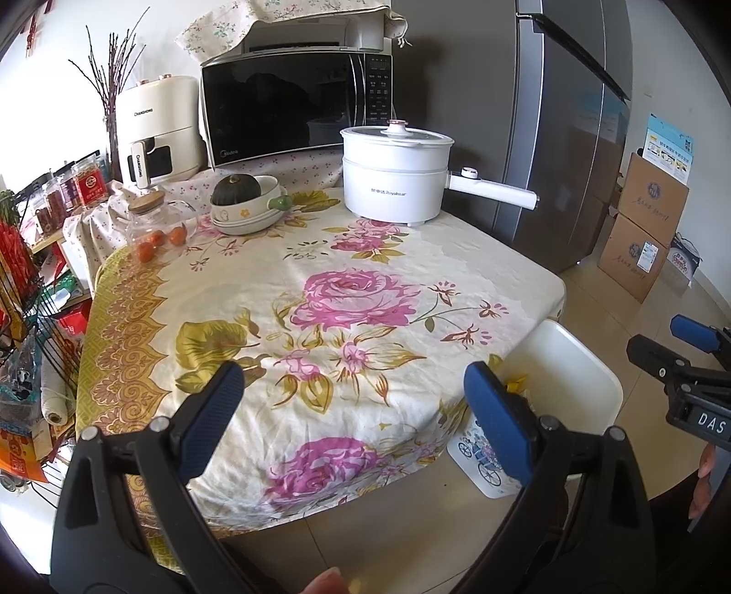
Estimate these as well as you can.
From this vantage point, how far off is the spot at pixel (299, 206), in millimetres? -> 625 mm
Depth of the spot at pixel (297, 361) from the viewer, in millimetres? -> 303 mm
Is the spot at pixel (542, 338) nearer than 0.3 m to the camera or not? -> no
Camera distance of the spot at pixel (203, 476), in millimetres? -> 191 mm
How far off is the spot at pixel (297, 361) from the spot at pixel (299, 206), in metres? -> 0.426 m
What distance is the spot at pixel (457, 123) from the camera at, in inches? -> 24.8 in
